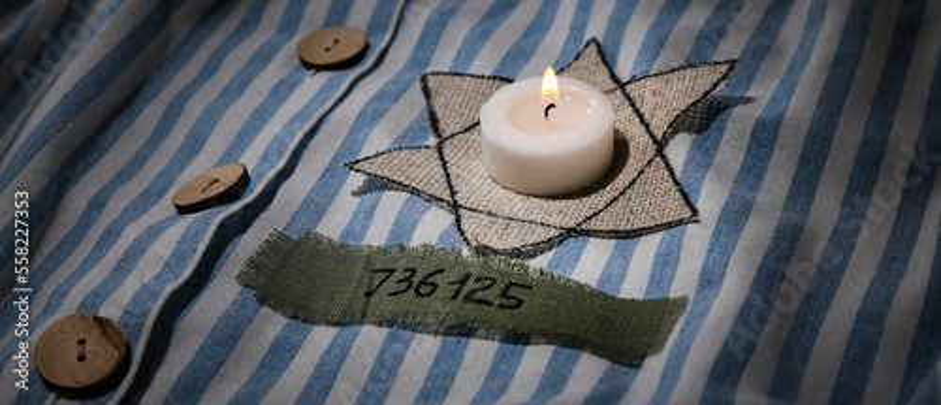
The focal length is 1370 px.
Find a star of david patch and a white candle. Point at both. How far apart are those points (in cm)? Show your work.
Star of david patch: pixel (556, 215), depth ≈ 38.7 cm
White candle: pixel (546, 136), depth ≈ 38.9 cm
Difference across the image ≈ 2.3 cm
Depth difference = 38.9 - 38.7 = 0.2 cm
Total distance = √(difference across the image² + depth difference²) = √(2.3² + 0.2²) = 2.3 cm
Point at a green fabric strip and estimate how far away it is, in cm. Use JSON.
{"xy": [452, 296], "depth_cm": 36.4}
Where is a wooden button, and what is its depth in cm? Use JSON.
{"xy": [79, 351], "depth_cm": 36.0}
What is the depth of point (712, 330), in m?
0.34
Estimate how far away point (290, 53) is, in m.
0.47
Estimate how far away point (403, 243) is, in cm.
38.5
